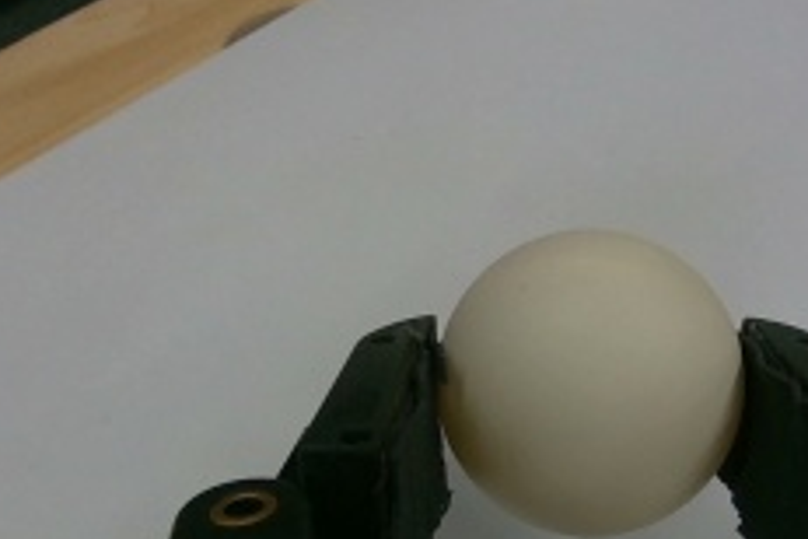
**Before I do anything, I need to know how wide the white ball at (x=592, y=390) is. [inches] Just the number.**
1.3

